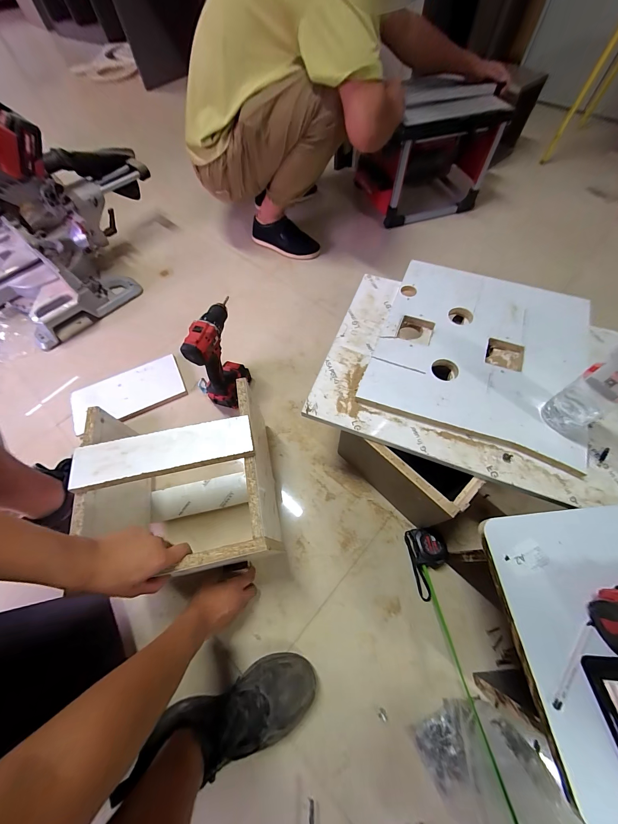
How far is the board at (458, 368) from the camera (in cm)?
58.9
